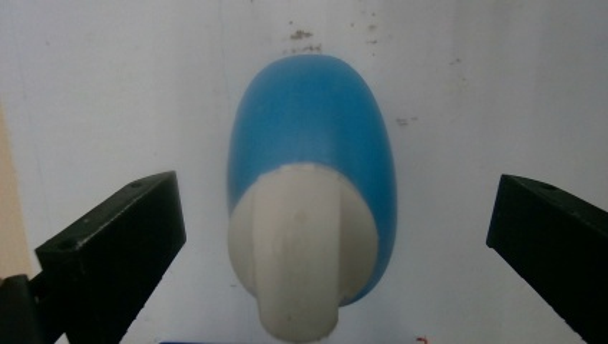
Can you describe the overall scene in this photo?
A smooth, rounded blue object with a white or cream part at its lower end is centred against a pale, scuffed surface. Two dark gripper fingers reach in from the left and right sides. The image is slightly blurry and dimly lit.

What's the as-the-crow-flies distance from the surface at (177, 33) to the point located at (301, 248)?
Around 247mm.

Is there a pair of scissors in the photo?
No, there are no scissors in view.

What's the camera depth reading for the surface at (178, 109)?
Around 256mm.

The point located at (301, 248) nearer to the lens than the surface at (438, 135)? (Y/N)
Y.

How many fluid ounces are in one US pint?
16 fluid ounces

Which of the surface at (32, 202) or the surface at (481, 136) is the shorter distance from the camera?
The surface at (481, 136).

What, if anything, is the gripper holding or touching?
The gripper isn't holding anything, as its fingers are open with clear gaps between them and the object in the middle.

